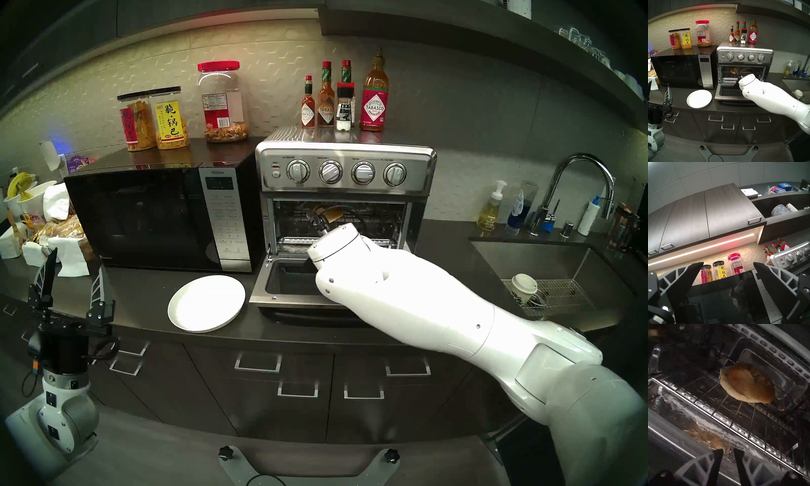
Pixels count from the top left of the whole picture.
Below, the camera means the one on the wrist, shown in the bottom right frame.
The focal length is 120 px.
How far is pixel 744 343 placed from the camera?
36.6 cm

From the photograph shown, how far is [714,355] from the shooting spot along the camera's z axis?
367mm

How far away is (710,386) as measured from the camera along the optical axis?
0.331 meters

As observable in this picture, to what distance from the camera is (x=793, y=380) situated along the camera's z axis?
374mm

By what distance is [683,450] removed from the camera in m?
0.145

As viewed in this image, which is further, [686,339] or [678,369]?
[678,369]

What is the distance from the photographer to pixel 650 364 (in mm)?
154

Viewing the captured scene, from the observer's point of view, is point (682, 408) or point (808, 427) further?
point (808, 427)

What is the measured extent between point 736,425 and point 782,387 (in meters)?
0.257

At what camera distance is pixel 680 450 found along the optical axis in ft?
0.474

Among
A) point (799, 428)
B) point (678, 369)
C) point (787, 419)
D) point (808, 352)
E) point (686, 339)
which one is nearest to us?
point (808, 352)

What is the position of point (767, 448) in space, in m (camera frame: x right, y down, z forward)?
(0.077, 0.084, 0.229)

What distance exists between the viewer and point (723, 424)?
0.729 ft

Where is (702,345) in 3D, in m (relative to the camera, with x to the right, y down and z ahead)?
(-0.056, -0.130, 0.264)

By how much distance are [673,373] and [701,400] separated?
0.069 meters

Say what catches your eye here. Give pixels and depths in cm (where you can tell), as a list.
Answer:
- wire rack (726,421)
- golden-brown bagel (745,383): 19.3 cm

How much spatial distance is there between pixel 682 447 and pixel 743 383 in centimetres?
12.8

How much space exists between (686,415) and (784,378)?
322mm
